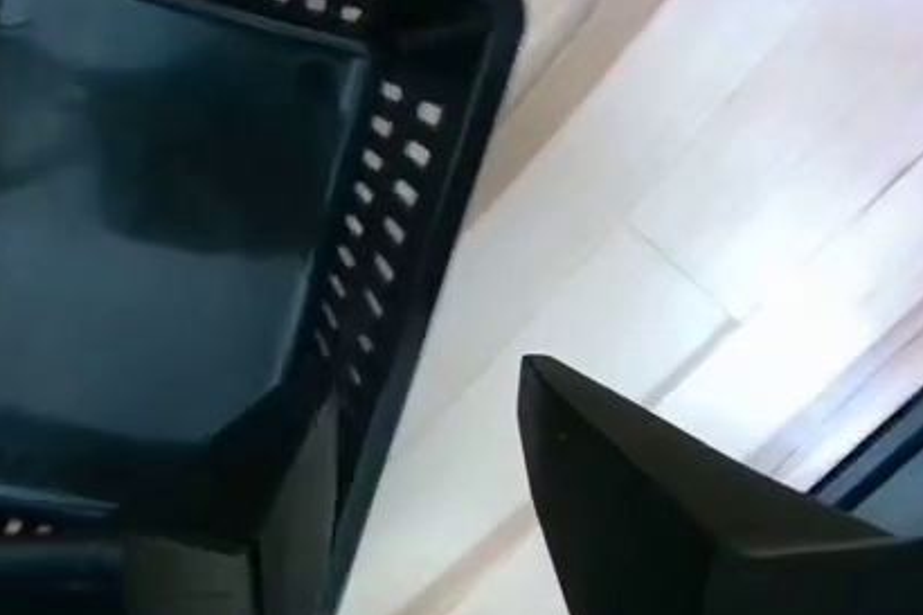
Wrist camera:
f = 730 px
how much further forward from the gripper tips to the shallow black basket at x=86, y=235
Roughly is fine. Answer: 0.06 m
Is the shallow black basket at x=86, y=235 left or right of the gripper, and by how much? Roughly is fine. Answer: Left 0.07 m
